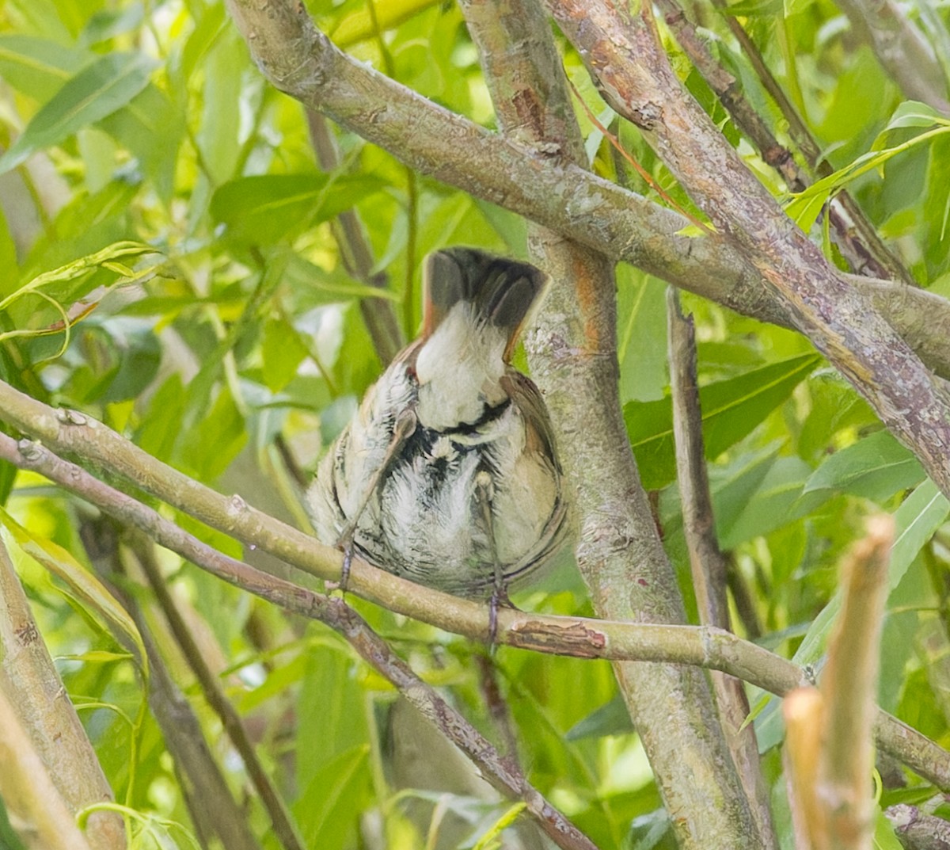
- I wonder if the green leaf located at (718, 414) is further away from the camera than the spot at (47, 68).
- no
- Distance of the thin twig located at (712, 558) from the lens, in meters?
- 0.43 meters
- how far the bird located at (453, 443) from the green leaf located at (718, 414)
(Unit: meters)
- 0.08 meters
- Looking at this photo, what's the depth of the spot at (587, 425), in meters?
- 0.42 meters
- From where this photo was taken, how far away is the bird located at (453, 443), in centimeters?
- 48 centimeters
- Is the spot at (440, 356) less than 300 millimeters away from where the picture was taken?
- no
